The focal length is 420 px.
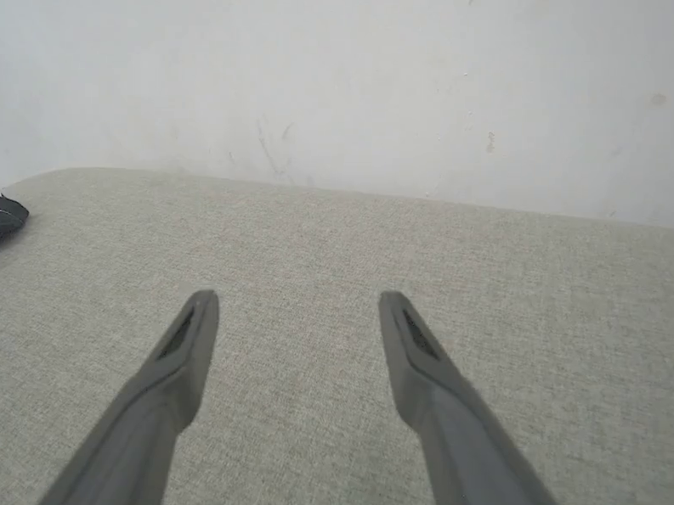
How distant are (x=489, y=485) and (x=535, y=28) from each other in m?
0.388

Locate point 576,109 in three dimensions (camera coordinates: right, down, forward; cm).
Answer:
(20.8, -12.5, 37.9)

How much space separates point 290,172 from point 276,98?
96 mm

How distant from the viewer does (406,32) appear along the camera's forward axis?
38.8cm

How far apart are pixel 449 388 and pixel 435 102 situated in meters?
0.388

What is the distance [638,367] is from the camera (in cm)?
18.1

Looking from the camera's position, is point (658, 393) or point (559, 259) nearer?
point (658, 393)

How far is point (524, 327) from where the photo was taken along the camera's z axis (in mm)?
203

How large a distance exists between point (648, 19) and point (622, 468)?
33.4cm

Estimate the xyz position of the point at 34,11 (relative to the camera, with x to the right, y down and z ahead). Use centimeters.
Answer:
(-41.5, -33.3, 52.9)

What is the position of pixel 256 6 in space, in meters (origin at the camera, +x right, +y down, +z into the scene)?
(-0.083, -0.254, 0.422)

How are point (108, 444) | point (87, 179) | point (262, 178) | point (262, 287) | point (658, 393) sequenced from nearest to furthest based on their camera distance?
point (108, 444)
point (658, 393)
point (262, 287)
point (87, 179)
point (262, 178)

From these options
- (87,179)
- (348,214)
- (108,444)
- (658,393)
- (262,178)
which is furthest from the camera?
(262,178)

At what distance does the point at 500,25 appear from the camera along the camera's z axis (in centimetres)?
35.9

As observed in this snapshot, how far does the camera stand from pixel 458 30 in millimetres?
373

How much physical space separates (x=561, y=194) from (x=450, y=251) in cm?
23.5

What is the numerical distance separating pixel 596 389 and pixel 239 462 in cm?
14.2

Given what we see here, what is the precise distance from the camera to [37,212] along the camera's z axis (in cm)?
35.7

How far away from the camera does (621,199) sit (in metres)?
0.412

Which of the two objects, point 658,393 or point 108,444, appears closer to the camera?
point 108,444

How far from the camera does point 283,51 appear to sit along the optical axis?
17.37 inches

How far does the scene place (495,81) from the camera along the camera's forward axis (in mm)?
388

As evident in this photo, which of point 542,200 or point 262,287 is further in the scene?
point 542,200
